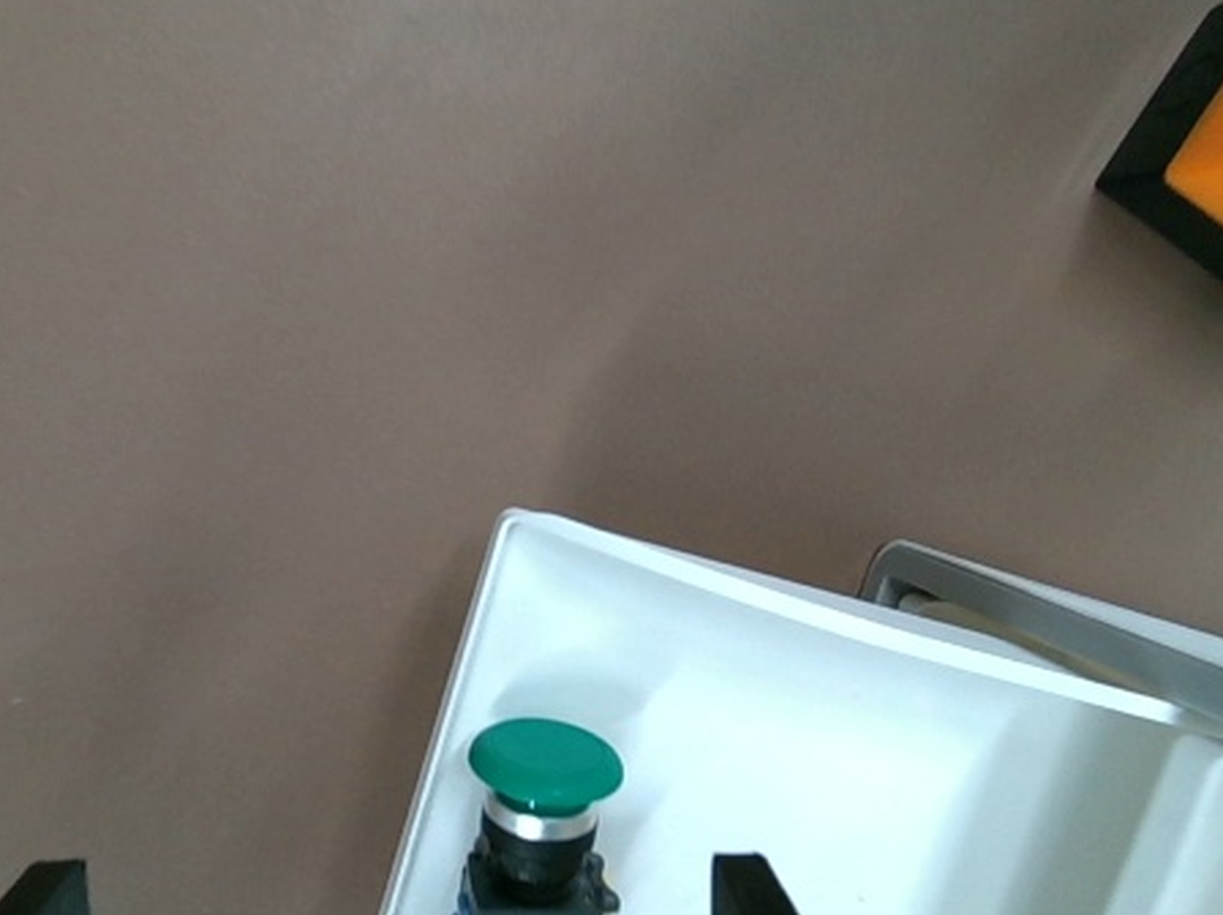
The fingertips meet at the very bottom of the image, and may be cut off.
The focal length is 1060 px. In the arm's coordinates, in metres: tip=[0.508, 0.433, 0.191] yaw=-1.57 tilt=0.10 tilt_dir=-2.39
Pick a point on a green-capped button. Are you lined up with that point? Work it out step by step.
Green-capped button: pixel (546, 766)
Spot straight below the gripper: (390, 562)
Gap right in the image ≈ 0.036 m
Gap up in the image ≈ -0.024 m
Image right, in the arm's axes = (cos(yaw), sin(yaw)) = (cos(-1.57), sin(-1.57)) = (0.001, -1.000)
Image up, in the arm's axes = (-sin(yaw), cos(yaw)) = (1.000, 0.001)
Move = gap right · image right + gap up · image up = 0.036 · (0.001, -1.000) + (-0.024) · (1.000, 0.001) = (-0.024, -0.036) m
Target = tip + move = (0.508, 0.433) + (-0.024, -0.036) = (0.484, 0.397) m
Length of the move = √((-0.024)² + (-0.036)²) = 0.043 m
Lined up (within 0.02 m)? 0.043 ≥ 0.02, so no
